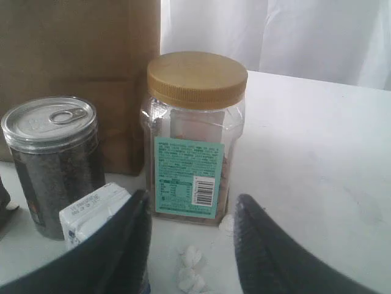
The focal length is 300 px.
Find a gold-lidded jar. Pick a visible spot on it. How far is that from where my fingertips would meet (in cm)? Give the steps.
Where the fingertips would meet: at (193, 214), depth: about 12.0 cm
Gold-lidded jar: at (196, 122), depth: about 25.7 cm
Forward = object depth - fingertip depth = 25.7 - 12.0 = 13.7 cm
Right of the fingertips: about 0.1 cm
Down from the fingertips: about -4.1 cm
Distance = sqrt(forward^2 + right^2 + down^2) = sqrt(13.7^2 + 0.1^2 + (-4.1)^2) = 14.3 cm
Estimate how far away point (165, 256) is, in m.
0.291
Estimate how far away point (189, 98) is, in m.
0.246
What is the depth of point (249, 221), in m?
0.096
